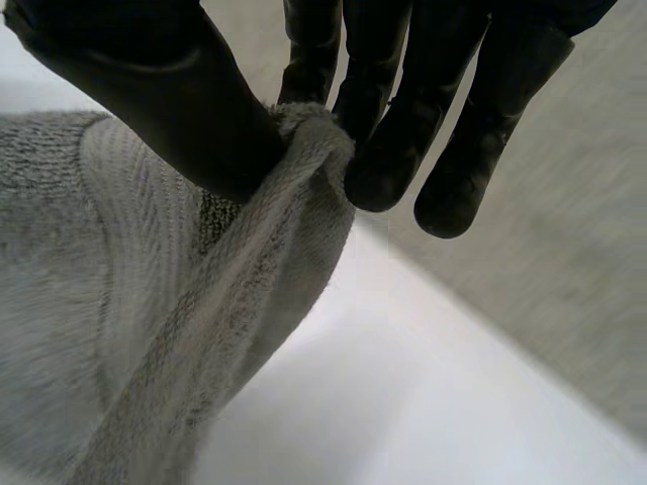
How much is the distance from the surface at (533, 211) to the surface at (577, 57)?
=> 18.9 centimeters.
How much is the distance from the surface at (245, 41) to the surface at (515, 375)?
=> 70.2 centimeters.
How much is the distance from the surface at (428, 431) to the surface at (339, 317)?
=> 15.3 centimeters.
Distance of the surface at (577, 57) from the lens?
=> 46.4 centimeters.
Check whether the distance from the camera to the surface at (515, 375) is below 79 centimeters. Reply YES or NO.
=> YES.
